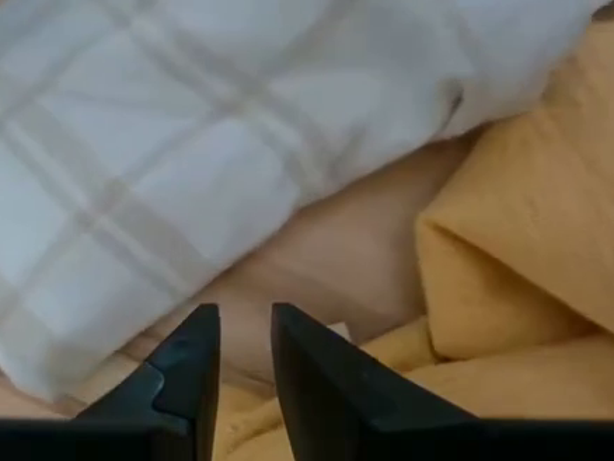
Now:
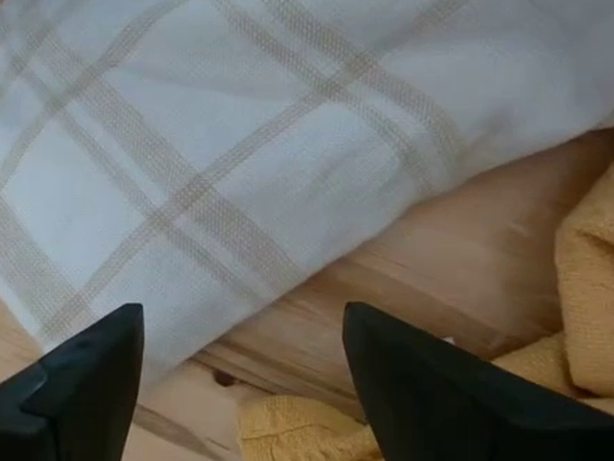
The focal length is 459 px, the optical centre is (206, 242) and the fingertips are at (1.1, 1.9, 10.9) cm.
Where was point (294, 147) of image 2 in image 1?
[199, 156]
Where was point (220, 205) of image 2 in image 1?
[137, 206]
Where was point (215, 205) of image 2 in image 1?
[132, 206]
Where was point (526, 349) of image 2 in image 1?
[400, 329]
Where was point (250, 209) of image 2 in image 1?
[163, 209]
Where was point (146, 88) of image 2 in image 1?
[74, 108]
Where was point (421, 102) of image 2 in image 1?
[299, 118]
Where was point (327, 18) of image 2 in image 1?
[221, 51]
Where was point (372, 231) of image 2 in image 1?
[271, 229]
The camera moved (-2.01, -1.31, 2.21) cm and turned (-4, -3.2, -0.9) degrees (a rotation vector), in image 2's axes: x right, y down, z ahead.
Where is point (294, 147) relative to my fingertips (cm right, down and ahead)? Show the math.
Match in image 1: (199, 156)
Lens distortion: small
Corrected for the turn = (199, 156) rotated by (4, 3.2, 0.9) degrees = (226, 122)
Parallax in x = 226 − 294 = -68 px
Pixels from centre = 226 − 206 = 20 px
Depth = (focal length × move right − pixels from centre × move ahead) / parallax = (459 × (-2.01) − 20 × 2.21) / (-68) = (-922.59 − 44.2) / (-68) = -966.79 / (-68) = 14.2 cm
Right of the camera = (x − centre x) × depth / focal length = (294 − 206) × 14.2 / 459 = 2.7 cm
Down from the camera = (y − centre y) × depth / focal length = (147 − 242) × 14.2 / 459 = -2.9 cm
From the fingertips = (right, down, depth) − fingertips = (2.7, -2.9, 14.2) − (1.1, 1.9, 10.9) = (1.6, -4.8, 3.3) cm
Would the fingertips close on that exact spot? no
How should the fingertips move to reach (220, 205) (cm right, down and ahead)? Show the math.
Match in image 1: (137, 206)
Lens distortion: small
Corrected for the turn = (137, 206) rotated by (4, 3.2, 0.9) degrees = (163, 173)
Parallax in x = 163 − 220 = -57 px
Pixels from centre = 163 − 206 = -43 px
Depth = (focal length × move right − pixels from centre × move ahead) / parallax = (459 × (-2.01) − (-43) × 2.21) / (-57) = (-922.59 − (-95.03)) / (-57) = -827.56 / (-57) = 14.5 cm
Right of the camera = (x − centre x) × depth / focal length = (220 − 206) × 14.5 / 459 = 0.4 cm
Down from the camera = (y − centre y) × depth / focal length = (205 − 242) × 14.5 / 459 = -1.2 cm
From the fingertips = (right, down, depth) − fingertips = (0.4, -1.2, 14.5) − (1.1, 1.9, 10.9) = (-0.7, -3.1, 3.6) cm
Would the fingertips close on that exact spot? no
